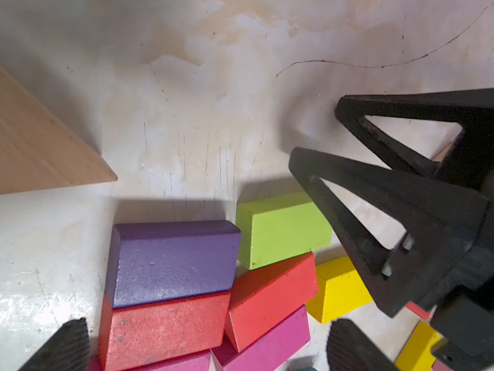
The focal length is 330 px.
(1) Width across the purple block at 169,260, please. (in millimeters)
Solution: approximately 33 millimetres
(2) Okay, the yellow block at 344,294 versus the red block at 276,288: which one's closer to the camera?
Solution: the red block
(3) Which one is deeper in the image, the magenta block at 244,367 or the purple block at 169,260?
Solution: the magenta block
(4) What would the purple block at 169,260 measure tip to tip in millimeters?
Solution: approximately 62 millimetres
